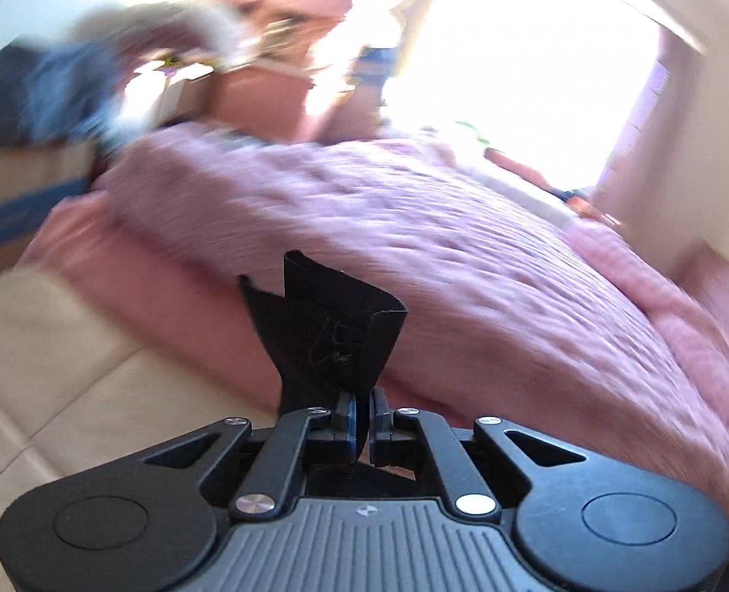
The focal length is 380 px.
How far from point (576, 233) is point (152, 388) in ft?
5.919

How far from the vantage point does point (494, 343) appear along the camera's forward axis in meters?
0.339

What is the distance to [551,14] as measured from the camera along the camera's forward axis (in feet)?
5.108

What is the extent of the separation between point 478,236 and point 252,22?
1.463 meters

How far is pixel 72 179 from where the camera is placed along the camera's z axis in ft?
2.788

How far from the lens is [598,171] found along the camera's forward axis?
1773mm

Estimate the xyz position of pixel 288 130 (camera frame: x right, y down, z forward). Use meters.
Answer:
(-0.345, -0.760, 1.569)

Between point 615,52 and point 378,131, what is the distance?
5.392 ft

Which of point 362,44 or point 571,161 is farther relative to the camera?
point 571,161

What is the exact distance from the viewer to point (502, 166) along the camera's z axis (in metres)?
2.124

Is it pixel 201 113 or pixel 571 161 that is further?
pixel 571 161

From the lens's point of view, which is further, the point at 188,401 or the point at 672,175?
the point at 672,175

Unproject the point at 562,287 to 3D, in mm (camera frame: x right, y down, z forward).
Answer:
(446, -21, 759)

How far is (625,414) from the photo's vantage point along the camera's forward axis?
33.4 cm

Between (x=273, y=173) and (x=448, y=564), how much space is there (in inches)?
17.68

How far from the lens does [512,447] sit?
77 mm

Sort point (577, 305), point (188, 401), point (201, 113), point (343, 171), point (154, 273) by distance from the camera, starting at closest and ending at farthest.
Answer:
1. point (188, 401)
2. point (154, 273)
3. point (577, 305)
4. point (343, 171)
5. point (201, 113)

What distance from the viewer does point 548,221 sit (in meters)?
1.834

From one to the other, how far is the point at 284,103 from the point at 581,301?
1.446 metres

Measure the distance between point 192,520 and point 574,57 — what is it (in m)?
2.547

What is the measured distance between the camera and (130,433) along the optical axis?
22.6 centimetres

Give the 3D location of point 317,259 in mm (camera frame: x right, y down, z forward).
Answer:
(-44, -35, 353)

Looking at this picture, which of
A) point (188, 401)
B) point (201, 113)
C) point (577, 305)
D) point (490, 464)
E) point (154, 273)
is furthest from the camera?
point (201, 113)
